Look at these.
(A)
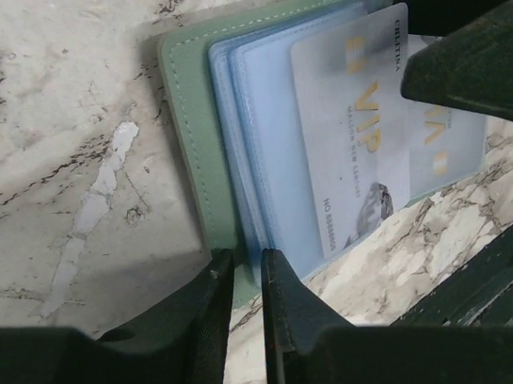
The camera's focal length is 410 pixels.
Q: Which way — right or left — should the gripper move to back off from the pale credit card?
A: Left.
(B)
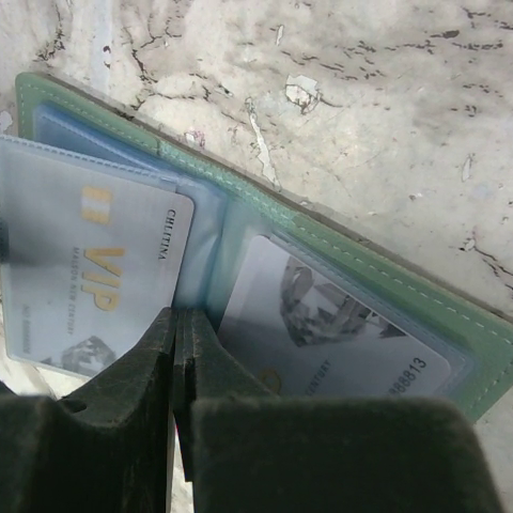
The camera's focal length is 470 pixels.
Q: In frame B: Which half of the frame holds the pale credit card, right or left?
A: Left.
